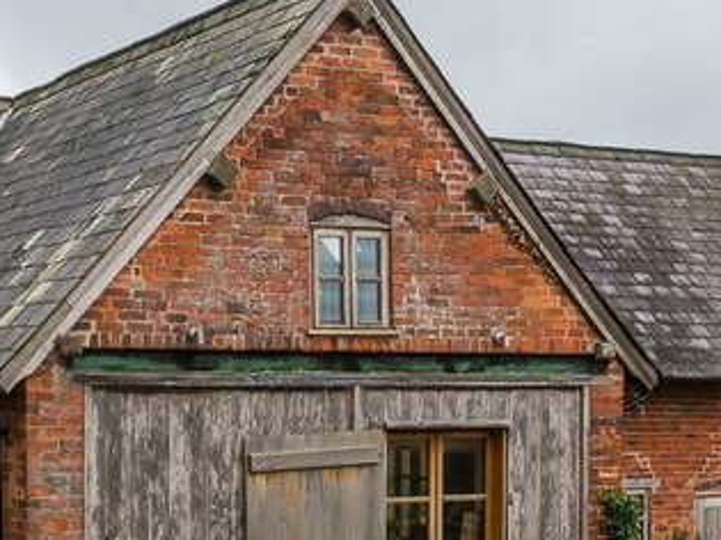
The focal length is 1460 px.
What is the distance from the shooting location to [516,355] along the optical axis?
45.8ft

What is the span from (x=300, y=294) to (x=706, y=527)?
764 cm

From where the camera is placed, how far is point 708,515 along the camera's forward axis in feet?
59.6

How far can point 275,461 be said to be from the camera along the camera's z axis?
40.5ft

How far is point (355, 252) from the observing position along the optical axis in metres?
13.2

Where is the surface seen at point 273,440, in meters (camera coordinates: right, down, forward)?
(-0.74, 1.46, 12.45)

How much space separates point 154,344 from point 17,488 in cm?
163

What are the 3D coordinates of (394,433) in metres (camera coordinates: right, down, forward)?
(0.30, 1.49, 13.35)

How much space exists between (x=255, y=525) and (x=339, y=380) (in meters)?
1.51

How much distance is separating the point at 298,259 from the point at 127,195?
164 centimetres

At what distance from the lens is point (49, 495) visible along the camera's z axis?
1122 centimetres

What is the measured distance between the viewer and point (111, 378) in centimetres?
1160

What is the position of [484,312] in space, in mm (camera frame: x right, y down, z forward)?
(1125, 398, 13807)

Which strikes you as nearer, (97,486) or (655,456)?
(97,486)

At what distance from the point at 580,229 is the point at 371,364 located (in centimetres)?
722

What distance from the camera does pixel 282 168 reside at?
1271 cm

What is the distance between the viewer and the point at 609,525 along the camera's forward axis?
14.4 meters

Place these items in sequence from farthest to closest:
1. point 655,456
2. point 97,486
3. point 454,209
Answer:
point 655,456 → point 454,209 → point 97,486

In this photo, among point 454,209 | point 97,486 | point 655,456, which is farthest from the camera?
point 655,456

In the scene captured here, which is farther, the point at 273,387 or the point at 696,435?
the point at 696,435

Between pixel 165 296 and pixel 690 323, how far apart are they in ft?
28.6

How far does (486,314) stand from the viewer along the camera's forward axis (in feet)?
45.3

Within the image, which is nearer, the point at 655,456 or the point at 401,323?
the point at 401,323
